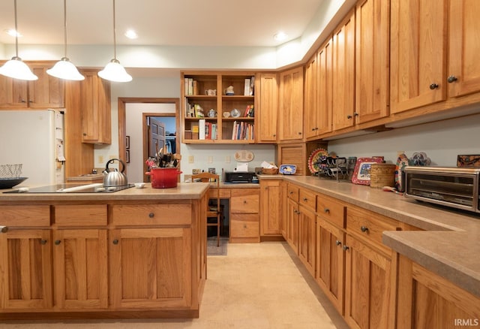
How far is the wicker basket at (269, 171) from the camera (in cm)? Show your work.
Edge pixels: (261, 171), (278, 171)
Physical span ~ 24.6 cm
Apparent span = 278 - 261 = 17 px
Focal length ~ 230 px
Depth = focal length * physical span / apparent span = 230 * 24.6 / 17 = 332.8 cm
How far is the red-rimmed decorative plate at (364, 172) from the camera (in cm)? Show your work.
Edge pixels: (351, 182), (383, 156)
Physical span ~ 37.5 cm
Apparent span = sqrt((383 - 351)**2 + (182 - 156)**2) = 41 px
Depth = focal length * physical span / apparent span = 230 * 37.5 / 41 = 210.4 cm
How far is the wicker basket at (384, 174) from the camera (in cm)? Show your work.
Edge pixels: (370, 175), (395, 175)
Physical span ~ 19.7 cm
Apparent span = 395 - 370 = 25 px
Depth = focal length * physical span / apparent span = 230 * 19.7 / 25 = 181.2 cm
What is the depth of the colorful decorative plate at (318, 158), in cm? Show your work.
Edge pixels: (325, 149), (310, 173)
Physical span ~ 38.9 cm
Apparent span = sqrt((325 - 310)**2 + (173 - 149)**2) = 28 px
Depth = focal length * physical span / apparent span = 230 * 38.9 / 28 = 319.5 cm
